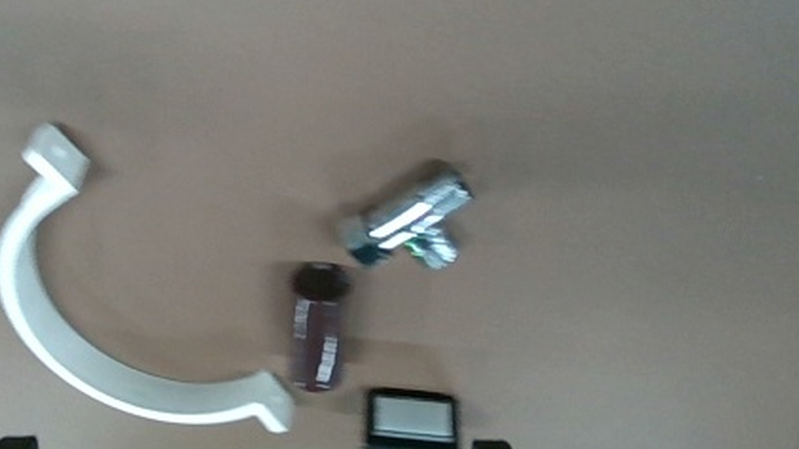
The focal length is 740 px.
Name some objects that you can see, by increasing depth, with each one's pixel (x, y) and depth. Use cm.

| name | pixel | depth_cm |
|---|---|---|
| silver metal object | [411, 220] | 31.6 |
| dark cylindrical capacitor | [320, 290] | 34.5 |

